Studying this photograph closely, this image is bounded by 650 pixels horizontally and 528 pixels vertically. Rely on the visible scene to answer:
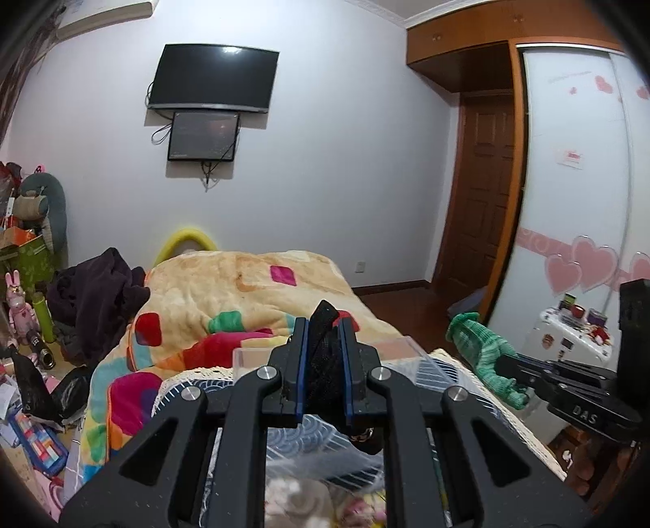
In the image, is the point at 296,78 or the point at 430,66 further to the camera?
the point at 430,66

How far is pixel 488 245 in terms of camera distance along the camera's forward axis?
1735 millimetres

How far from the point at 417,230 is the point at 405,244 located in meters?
0.184

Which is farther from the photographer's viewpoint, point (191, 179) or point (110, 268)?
point (191, 179)

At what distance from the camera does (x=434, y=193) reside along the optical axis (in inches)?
83.16

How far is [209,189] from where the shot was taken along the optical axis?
1.314 metres

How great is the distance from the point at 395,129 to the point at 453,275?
1.378 metres

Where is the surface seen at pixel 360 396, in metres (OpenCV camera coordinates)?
(0.011, 0.043, 0.071)

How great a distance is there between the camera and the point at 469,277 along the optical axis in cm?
192.8

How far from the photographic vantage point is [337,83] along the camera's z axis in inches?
54.71

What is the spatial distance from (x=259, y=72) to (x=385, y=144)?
1.062 metres

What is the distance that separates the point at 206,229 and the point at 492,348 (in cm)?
151.8

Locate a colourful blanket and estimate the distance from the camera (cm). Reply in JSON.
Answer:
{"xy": [228, 293], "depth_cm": 66.7}

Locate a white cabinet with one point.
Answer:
(569, 337)

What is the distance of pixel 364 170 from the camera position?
1717mm

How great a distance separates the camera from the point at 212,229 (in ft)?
4.602

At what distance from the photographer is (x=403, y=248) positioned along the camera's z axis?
2155mm

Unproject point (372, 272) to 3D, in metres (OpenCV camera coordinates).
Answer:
(0.395, 0.082, 2.090)

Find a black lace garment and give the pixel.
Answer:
[323, 358]

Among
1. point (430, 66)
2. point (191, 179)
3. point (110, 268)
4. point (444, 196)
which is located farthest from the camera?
point (444, 196)
